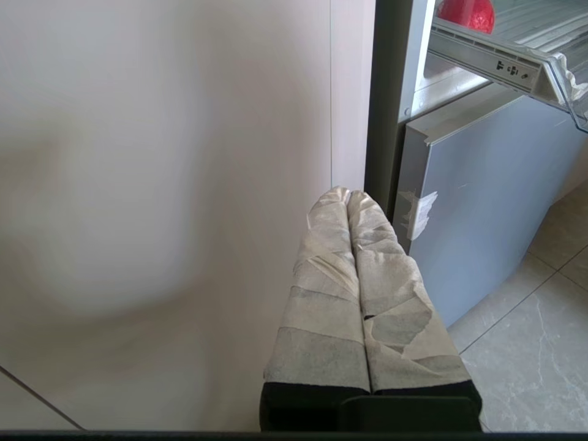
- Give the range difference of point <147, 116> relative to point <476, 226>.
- About -43.1 cm
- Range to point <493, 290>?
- About 121.3 cm
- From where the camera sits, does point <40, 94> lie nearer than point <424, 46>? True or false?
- True
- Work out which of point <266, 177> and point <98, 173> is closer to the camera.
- Point <98, 173>
